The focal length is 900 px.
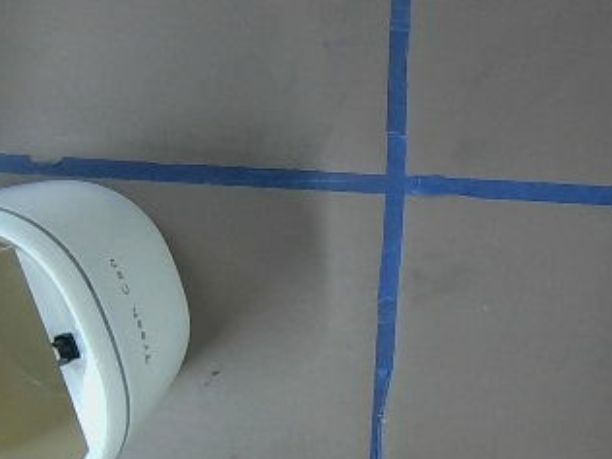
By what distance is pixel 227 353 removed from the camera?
1.601ft

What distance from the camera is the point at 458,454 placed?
478mm

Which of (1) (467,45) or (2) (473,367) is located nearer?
(1) (467,45)

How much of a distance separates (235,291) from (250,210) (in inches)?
1.76

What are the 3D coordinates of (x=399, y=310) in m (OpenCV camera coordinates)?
(0.049, 0.043, 0.468)

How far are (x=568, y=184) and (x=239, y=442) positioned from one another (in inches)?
8.92

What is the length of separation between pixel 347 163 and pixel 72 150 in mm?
141

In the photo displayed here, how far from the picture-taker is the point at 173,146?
47.1cm

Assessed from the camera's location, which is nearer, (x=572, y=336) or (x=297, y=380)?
(x=572, y=336)

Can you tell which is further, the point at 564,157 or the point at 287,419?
the point at 287,419

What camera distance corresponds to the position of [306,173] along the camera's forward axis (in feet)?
1.516

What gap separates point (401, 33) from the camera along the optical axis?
44.2 cm

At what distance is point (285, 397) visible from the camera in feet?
1.599

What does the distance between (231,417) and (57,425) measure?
89 mm

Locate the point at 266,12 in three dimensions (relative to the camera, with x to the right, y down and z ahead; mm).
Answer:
(-18, -105, 451)

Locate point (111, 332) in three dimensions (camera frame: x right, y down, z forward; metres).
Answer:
(-0.076, 0.041, 0.364)

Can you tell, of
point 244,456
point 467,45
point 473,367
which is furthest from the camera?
point 244,456

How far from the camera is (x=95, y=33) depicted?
1.531ft

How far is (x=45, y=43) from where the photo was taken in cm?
47.2

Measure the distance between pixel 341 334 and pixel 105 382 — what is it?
0.154 metres

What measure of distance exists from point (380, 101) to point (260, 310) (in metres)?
0.127

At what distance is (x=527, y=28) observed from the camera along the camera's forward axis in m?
0.431

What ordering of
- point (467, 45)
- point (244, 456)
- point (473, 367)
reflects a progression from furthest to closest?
point (244, 456)
point (473, 367)
point (467, 45)
